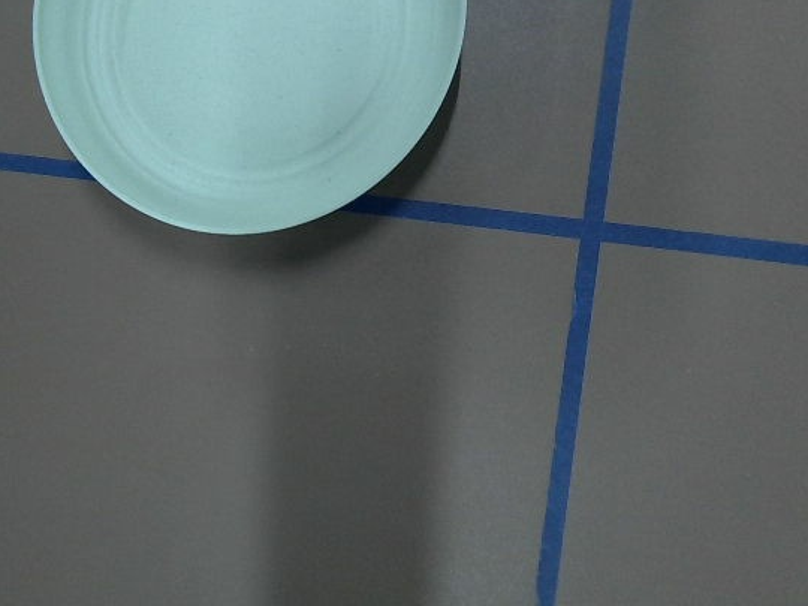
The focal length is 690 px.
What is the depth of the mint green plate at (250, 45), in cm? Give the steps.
True size ≈ 22.2 cm
Edges: (36, 60), (457, 60)
Size in the image = 457 - 36 = 421 px
Depth = focal length * true size / size in the image = 690 * 22.2 / 421 = 36.4 cm
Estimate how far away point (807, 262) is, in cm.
33.3
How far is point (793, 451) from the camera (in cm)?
33.1
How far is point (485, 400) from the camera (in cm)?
35.4
